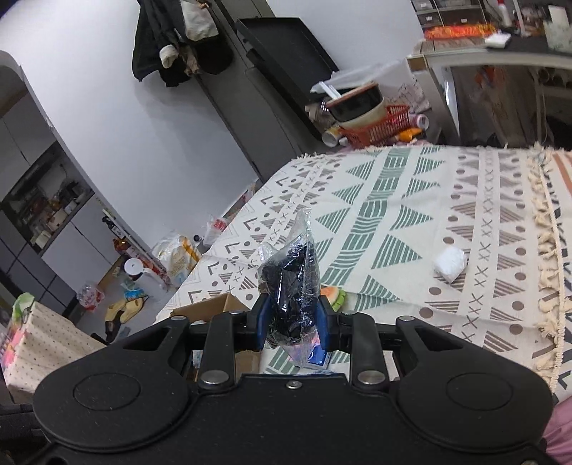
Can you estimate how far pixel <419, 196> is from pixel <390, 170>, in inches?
Around 5.4 in
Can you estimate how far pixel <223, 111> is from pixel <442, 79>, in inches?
Around 52.4 in
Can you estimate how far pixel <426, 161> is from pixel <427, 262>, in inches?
Around 10.7 in
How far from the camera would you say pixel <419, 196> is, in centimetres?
Around 44.9 cm
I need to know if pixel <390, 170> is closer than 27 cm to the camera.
No
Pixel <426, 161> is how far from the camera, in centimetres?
Around 51.4 cm
